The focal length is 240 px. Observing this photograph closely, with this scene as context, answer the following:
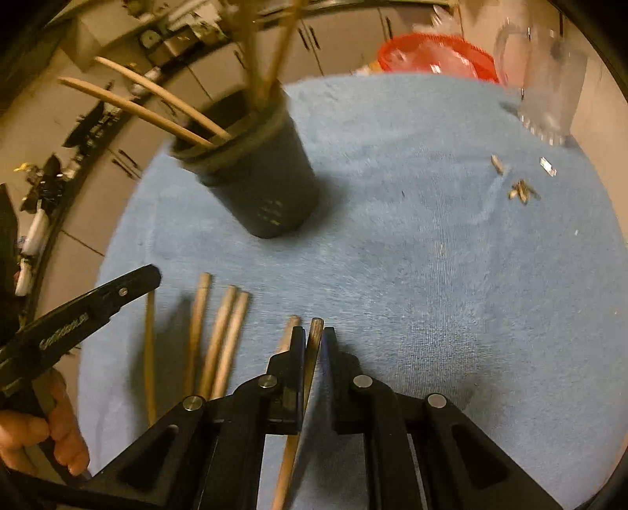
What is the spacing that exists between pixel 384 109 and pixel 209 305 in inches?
10.84

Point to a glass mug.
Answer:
(546, 79)

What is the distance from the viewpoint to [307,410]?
13.7 cm

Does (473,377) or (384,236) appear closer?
(473,377)

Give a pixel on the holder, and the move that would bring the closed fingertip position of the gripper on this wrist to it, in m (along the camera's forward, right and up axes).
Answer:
(271, 188), offset (0.018, -0.026, 0.089)

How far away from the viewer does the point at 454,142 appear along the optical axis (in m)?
0.180

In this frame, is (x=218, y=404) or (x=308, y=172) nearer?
(x=218, y=404)

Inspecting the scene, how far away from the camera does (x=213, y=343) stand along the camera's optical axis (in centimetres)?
16.9

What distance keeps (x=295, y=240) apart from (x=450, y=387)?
15.2cm

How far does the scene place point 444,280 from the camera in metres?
0.143

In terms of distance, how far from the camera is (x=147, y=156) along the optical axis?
84.2 centimetres

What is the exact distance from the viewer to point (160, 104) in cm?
82.0

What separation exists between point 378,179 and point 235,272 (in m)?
0.142

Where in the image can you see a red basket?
[432, 55]

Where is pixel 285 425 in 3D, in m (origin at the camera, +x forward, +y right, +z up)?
(0.065, -0.008, -0.049)

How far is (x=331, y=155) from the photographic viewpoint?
0.695 ft

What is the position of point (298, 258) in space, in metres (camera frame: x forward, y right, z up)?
(0.179, -0.009, 0.010)

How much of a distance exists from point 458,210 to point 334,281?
11.2 cm

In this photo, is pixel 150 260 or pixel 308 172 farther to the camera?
pixel 150 260

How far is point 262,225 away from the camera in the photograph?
0.573 feet
